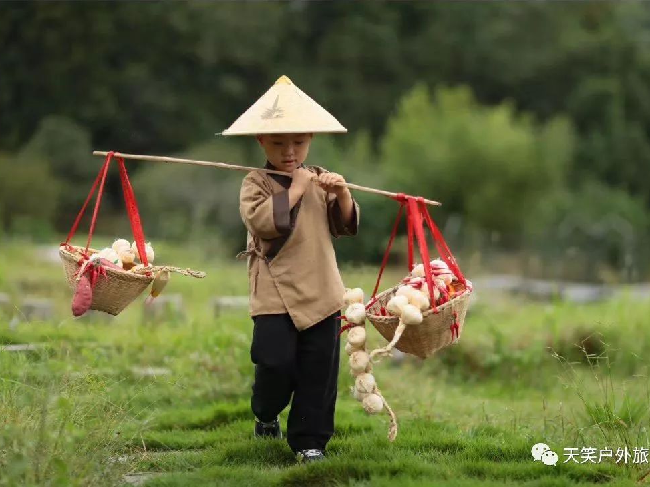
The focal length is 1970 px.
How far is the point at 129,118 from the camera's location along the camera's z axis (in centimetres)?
4979

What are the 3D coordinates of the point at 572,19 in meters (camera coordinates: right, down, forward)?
(7.89, -7.15, 62.89)

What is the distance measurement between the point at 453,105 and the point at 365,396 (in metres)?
36.4

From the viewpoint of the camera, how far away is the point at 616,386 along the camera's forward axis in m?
13.5

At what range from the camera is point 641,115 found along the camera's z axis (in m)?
54.1

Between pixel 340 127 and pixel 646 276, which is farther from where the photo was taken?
pixel 646 276

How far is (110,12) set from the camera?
167ft

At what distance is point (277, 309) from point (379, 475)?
0.89m

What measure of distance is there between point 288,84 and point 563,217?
31.2 meters

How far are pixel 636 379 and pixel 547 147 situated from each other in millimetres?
29276

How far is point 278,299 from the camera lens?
810 cm

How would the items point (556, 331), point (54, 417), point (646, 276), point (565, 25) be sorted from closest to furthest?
point (54, 417)
point (556, 331)
point (646, 276)
point (565, 25)

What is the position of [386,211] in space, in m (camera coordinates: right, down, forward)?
(0.97, -0.51, 31.26)

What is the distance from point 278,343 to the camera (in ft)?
26.6

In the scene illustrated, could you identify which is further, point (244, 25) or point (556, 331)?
point (244, 25)

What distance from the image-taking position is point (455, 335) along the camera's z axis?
7.73m

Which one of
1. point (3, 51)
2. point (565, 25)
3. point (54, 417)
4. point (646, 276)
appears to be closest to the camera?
point (54, 417)

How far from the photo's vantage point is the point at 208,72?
2089 inches

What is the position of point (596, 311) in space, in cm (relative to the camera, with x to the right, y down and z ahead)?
(244, 61, 1774)

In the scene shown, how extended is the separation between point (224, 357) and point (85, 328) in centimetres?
154

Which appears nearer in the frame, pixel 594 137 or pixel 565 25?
pixel 594 137

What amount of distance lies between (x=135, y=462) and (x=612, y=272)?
18843 mm

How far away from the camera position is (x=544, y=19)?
61.7m
